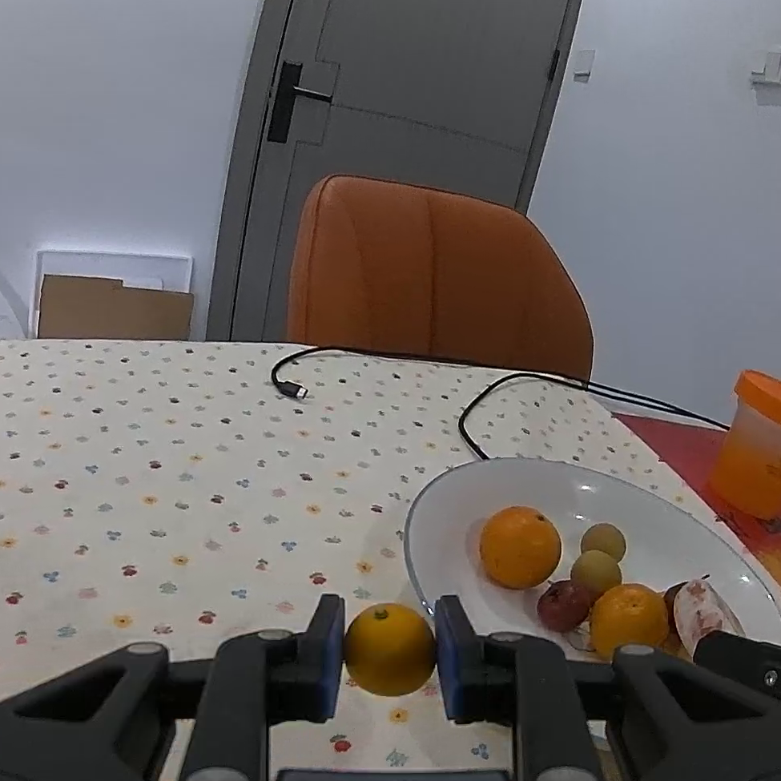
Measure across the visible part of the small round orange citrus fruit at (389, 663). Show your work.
Actual size ≈ 2.2 cm
Edges: (389, 603), (389, 697)
Size in the image = 697 - 603 = 94 px
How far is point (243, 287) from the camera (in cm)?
158.3
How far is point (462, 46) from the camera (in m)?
1.351
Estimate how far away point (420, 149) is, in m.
1.498
